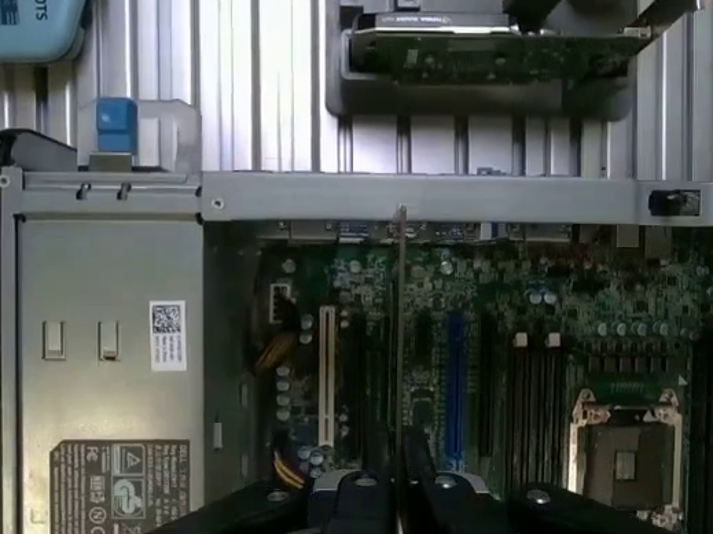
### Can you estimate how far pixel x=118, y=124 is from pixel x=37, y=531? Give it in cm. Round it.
About 15 centimetres.

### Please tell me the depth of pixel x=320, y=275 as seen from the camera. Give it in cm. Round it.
Depth: 35 centimetres.

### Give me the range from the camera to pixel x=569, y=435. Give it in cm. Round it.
I'd estimate 35 centimetres.

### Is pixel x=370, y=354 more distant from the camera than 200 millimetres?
Yes.

